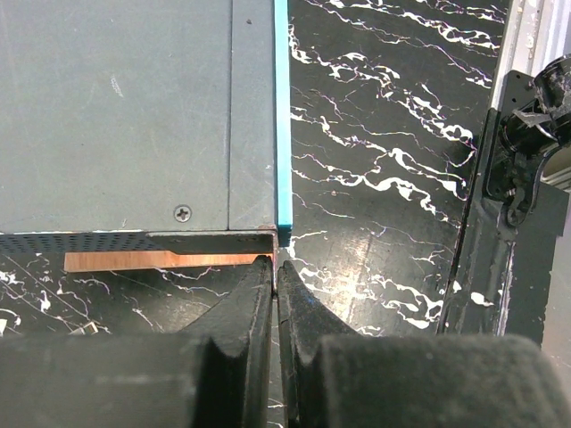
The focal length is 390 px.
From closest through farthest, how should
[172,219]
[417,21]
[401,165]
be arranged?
[172,219] → [401,165] → [417,21]

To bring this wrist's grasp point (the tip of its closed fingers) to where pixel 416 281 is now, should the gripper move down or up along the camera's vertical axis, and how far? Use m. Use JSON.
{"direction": "down", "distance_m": 0.060}

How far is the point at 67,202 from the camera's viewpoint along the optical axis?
0.117 m

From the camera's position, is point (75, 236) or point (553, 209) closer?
point (75, 236)

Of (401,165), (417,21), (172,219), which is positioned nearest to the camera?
(172,219)

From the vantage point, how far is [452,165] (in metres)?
0.500

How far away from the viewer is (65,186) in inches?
4.67

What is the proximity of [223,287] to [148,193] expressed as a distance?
0.318 metres

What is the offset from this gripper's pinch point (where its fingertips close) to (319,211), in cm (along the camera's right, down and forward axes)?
(4.5, -2.2, 31.1)

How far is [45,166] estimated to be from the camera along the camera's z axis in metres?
0.120

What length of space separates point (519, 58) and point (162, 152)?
0.612m

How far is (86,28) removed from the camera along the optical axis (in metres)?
0.132

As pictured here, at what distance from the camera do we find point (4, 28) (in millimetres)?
131

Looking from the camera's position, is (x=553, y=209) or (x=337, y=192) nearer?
(x=337, y=192)

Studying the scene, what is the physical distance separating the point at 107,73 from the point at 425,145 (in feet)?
1.465

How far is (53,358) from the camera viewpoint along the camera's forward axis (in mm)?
32

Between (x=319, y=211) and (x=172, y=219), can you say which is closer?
(x=172, y=219)

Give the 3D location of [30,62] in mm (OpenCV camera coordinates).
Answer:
(-86, -51, 128)

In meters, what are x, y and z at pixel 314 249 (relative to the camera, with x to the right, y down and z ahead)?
(0.033, 0.041, 0.448)

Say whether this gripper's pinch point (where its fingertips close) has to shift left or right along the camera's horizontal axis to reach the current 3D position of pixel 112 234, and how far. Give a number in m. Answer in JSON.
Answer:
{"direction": "left", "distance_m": 0.049}

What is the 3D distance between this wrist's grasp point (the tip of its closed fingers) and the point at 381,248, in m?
0.332

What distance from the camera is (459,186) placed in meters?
0.494

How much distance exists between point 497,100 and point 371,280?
315 millimetres

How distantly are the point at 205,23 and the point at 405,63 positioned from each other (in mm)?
464

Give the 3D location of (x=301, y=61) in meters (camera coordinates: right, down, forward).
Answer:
(0.021, -0.202, 0.511)

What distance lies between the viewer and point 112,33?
13.2cm

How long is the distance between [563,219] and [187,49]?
543 mm
